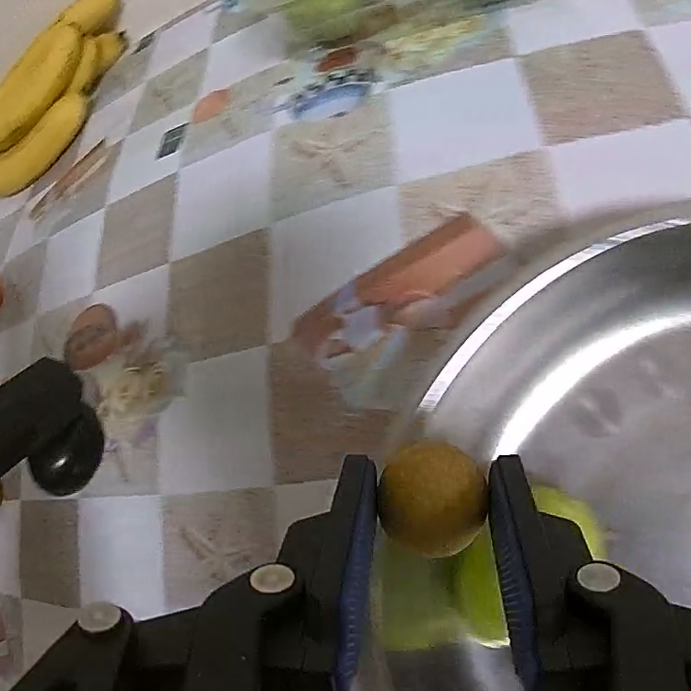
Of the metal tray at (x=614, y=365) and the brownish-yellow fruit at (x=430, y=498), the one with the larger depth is the metal tray.
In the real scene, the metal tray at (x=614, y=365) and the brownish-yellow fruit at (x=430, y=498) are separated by 98 mm, point to point.
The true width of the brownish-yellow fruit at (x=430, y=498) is 25 mm.
